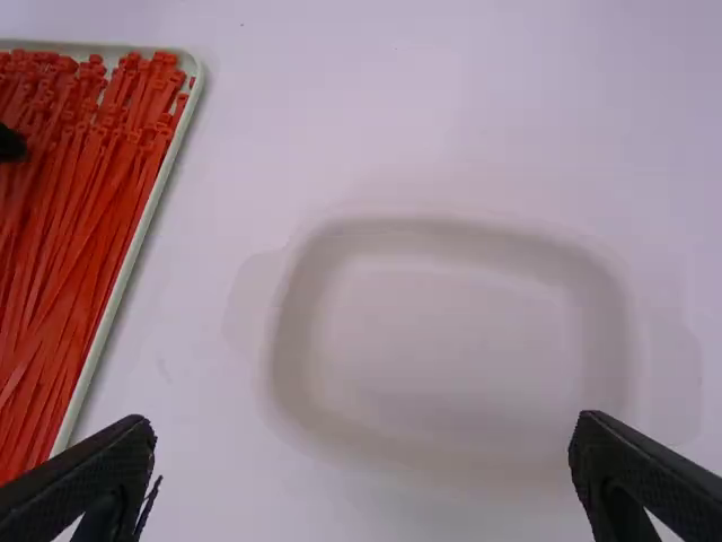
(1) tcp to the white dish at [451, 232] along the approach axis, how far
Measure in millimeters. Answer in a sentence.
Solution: Moving straight along its axis, the tool tip reaches the level of the white dish at [451, 232] after 171 mm.
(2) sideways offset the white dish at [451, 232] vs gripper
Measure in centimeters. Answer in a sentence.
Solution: The lateral offset of the white dish at [451, 232] from the gripper fingertips is 5 cm to the right.
